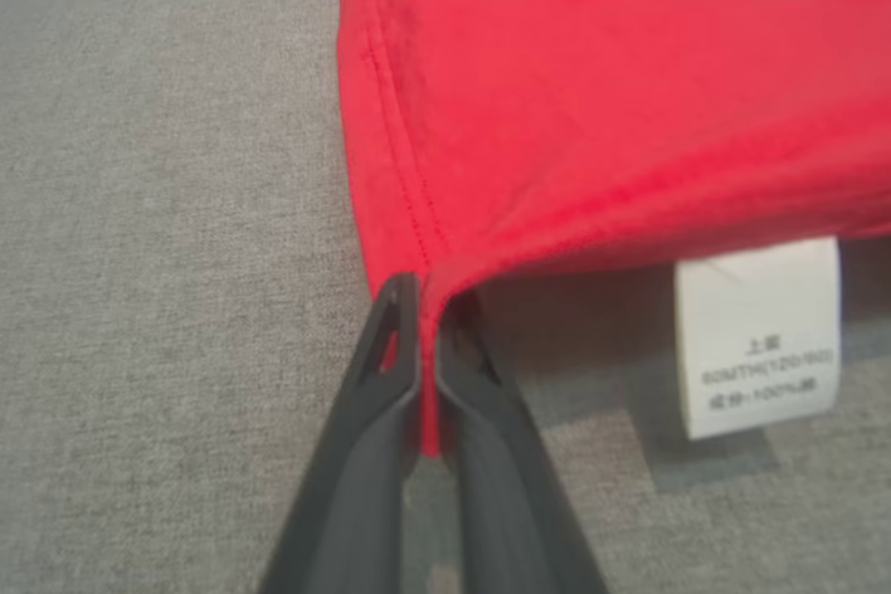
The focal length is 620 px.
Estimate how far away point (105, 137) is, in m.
0.203
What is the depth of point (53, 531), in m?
0.127
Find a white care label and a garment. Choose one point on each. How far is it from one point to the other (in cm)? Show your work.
White care label: at (759, 296), depth ≈ 9.8 cm
Garment: at (855, 19), depth ≈ 15.5 cm
Difference across the image ≈ 8.7 cm
Depth difference = 15.5 − 9.8 = 5.7 cm
Straight-line distance = √(difference across the image² + depth difference²) = √(8.7² + 5.7²) = 10.4 cm
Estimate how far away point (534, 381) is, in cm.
13.5
